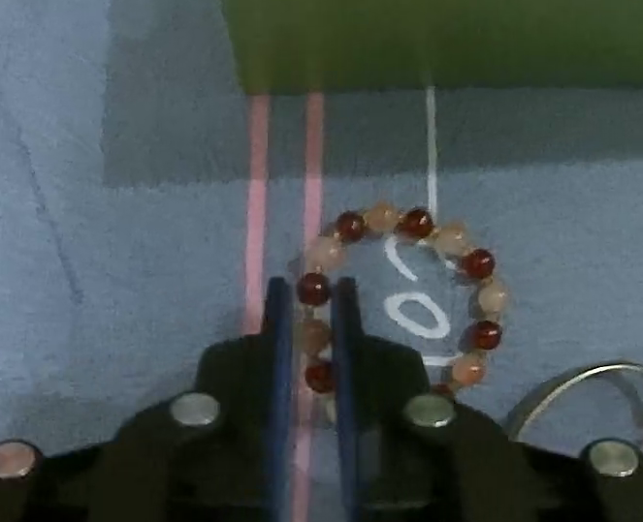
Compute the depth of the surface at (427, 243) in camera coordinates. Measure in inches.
6.0
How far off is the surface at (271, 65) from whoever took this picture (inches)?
5.2
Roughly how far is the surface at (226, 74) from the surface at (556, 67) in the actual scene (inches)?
3.4
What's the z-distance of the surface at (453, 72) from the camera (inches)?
5.6
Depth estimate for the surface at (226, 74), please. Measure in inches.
6.0
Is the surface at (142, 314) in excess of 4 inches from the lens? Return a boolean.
true
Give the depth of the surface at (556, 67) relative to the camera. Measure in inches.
5.5
